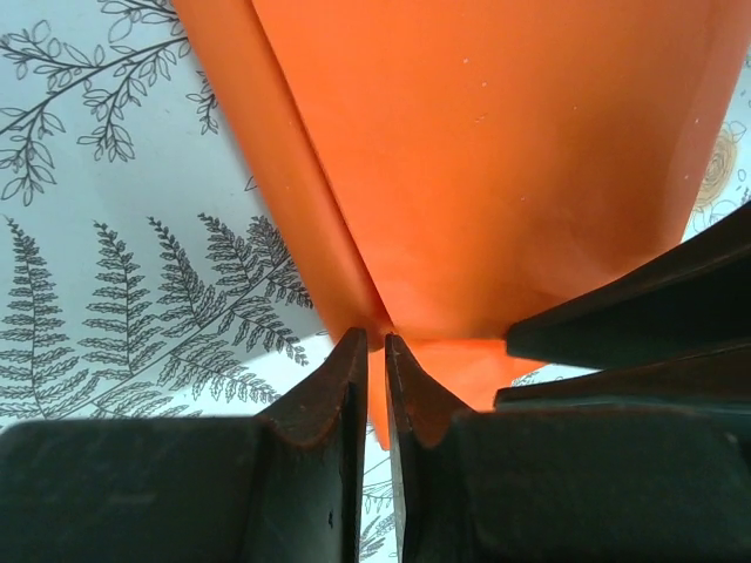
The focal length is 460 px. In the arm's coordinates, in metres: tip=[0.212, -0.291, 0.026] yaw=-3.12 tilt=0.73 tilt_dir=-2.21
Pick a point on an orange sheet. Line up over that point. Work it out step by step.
Orange sheet: at (467, 163)
Going straight down, the gripper lands at: (370, 337)
Gap right in the picture: about 0.034 m
Gap up in the picture: about 0.054 m
Picture right, in the arm's axes = (cos(yaw), sin(yaw)) = (cos(-3.12), sin(-3.12)) = (-1.000, -0.022)
Picture up, in the arm's axes = (-sin(yaw), cos(yaw)) = (0.022, -1.000)
Move = gap right * picture right + gap up * picture up = 0.034 * (-1.000, -0.022) + 0.054 * (0.022, -1.000) = (-0.033, -0.055) m
Target = tip + move = (0.212, -0.291) + (-0.033, -0.055) = (0.179, -0.346) m
Distance to move = sqrt((-0.033)^2 + (-0.055)^2) = 0.064 m
Lined up already (within 0.02 m)? 0.064 >= 0.02, so no
